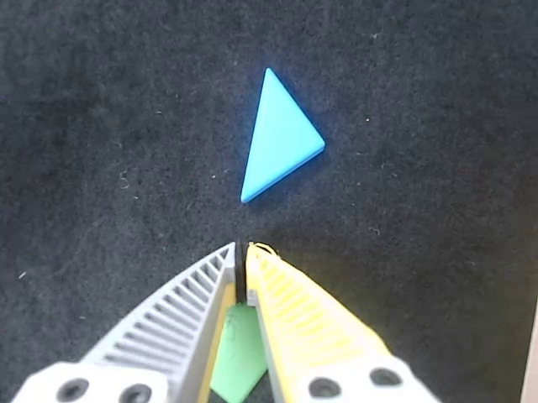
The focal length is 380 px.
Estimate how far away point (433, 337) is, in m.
0.126
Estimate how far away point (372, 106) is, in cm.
13.3
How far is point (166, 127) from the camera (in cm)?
13.9
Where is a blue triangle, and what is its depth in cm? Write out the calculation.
Pixel: (281, 138)
Endpoints: (252, 134), (323, 148)
Size in pixels = sqrt((323 - 252)^2 + (148 - 134)^2) = 72 px
Real size ≈ 2.4 cm
Depth = focal length * real size / size in pixels = 380 * 2.4 / 72 = 12.7 cm
